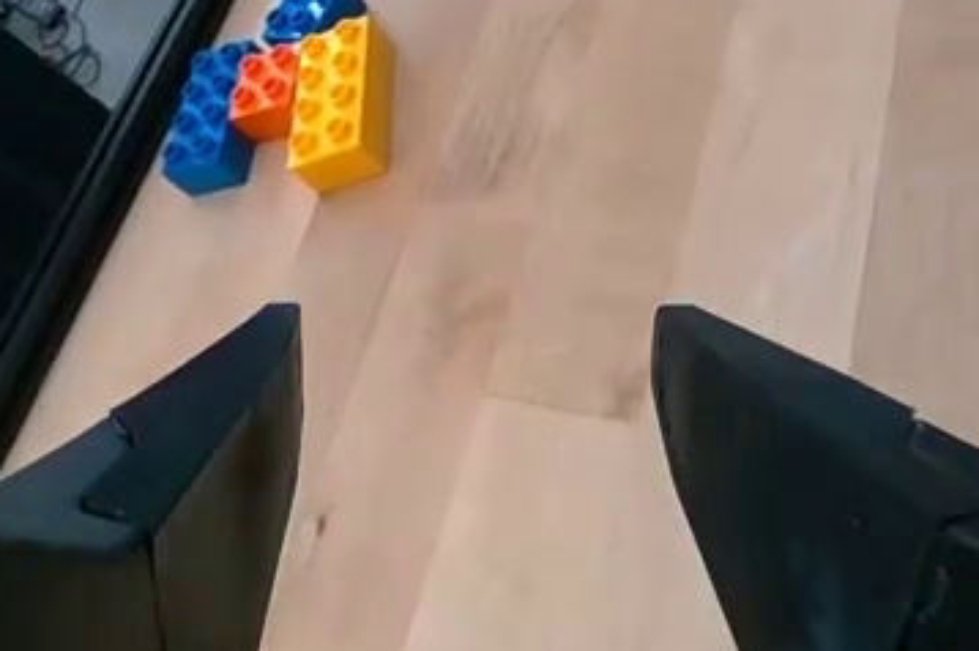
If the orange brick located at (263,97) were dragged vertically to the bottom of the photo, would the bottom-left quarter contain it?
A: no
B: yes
B
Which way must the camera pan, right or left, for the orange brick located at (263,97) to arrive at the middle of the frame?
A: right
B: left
B
